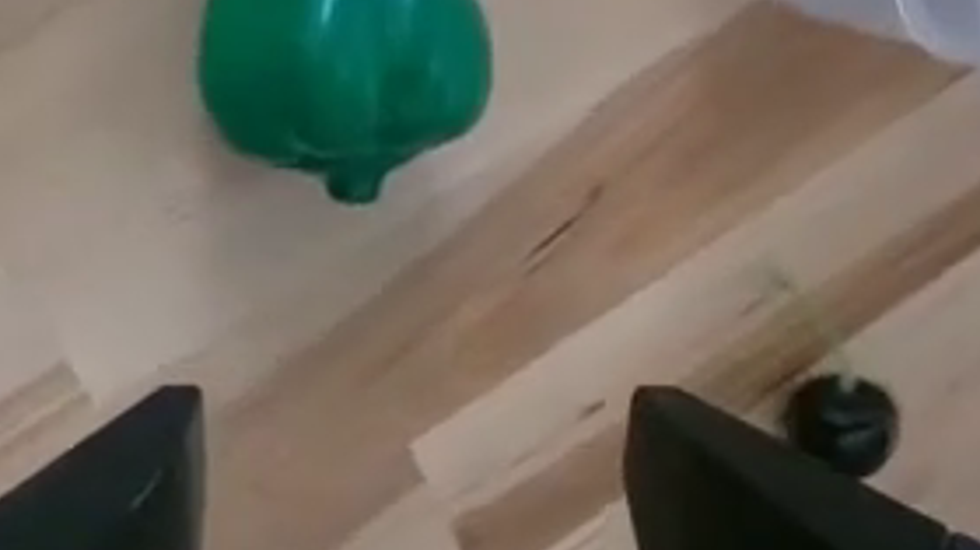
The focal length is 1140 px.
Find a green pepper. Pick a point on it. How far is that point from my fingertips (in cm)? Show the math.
Where the fingertips would meet: pixel (437, 447), depth ≈ 11.0 cm
Green pepper: pixel (344, 29), depth ≈ 16.9 cm
Ahead = object depth - fingertip depth = 16.9 - 11.0 = 5.9 cm
Right of the fingertips ≈ -0.8 cm
Down from the fingertips ≈ -5.2 cm
Straight-line distance = √(ahead² + right² + down²) = √(5.9² + (-0.8)² + (-5.2)²) = 7.9 cm
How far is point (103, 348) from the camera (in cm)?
21.6
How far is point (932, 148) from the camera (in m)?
0.267
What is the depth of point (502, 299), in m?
0.240
